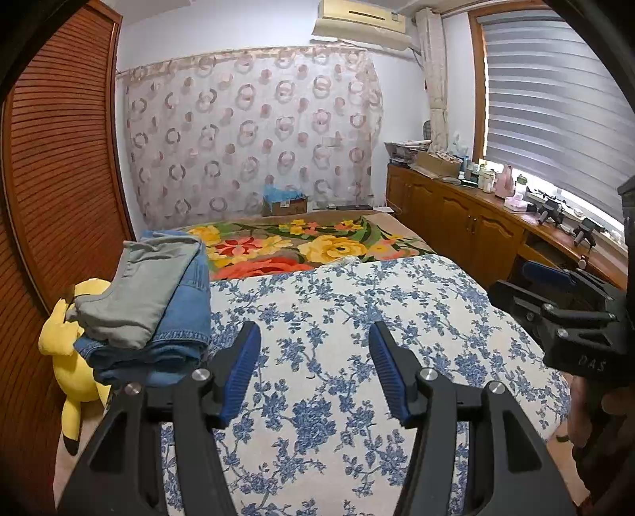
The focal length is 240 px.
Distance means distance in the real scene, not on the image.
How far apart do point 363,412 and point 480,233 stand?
145.0 centimetres

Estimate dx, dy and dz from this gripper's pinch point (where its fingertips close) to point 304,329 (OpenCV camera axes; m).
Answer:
(-0.016, 0.064, 0.227)

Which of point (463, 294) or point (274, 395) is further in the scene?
point (463, 294)

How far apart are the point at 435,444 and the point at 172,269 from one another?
1.162ft

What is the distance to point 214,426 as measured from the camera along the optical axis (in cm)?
6.0

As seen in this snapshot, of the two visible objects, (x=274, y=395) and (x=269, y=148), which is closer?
(x=274, y=395)

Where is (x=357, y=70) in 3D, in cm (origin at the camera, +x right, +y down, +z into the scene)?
(36.8, -169.6, 163.1)

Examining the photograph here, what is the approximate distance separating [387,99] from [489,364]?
233.6cm

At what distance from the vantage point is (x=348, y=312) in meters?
0.389

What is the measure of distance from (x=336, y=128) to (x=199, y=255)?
194.6 cm

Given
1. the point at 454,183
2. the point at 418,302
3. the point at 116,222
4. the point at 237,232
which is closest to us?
the point at 418,302

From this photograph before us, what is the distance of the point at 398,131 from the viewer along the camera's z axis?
202.8 centimetres

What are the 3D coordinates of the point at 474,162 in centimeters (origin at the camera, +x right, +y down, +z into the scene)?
(129.8, -82.0, 155.5)

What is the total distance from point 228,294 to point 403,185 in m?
1.995

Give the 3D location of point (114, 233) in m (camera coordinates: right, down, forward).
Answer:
(-0.968, -0.143, 0.876)

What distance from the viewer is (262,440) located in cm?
20.7

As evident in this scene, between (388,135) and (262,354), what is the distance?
2.313 m

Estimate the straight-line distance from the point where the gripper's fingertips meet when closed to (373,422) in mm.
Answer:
184

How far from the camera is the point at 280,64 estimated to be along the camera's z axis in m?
1.501

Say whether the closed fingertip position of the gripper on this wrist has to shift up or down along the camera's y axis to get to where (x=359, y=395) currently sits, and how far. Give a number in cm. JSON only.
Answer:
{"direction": "down", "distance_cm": 12.3}

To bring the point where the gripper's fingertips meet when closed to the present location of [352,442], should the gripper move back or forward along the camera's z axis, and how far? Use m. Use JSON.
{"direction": "forward", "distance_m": 0.076}

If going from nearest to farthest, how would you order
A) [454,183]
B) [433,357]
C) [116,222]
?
1. [433,357]
2. [116,222]
3. [454,183]

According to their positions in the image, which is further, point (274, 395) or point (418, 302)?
point (418, 302)

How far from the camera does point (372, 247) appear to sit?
1178 millimetres

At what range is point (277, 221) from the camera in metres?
1.444

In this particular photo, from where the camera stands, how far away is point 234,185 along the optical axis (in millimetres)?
1941

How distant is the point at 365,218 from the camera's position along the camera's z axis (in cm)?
150.1
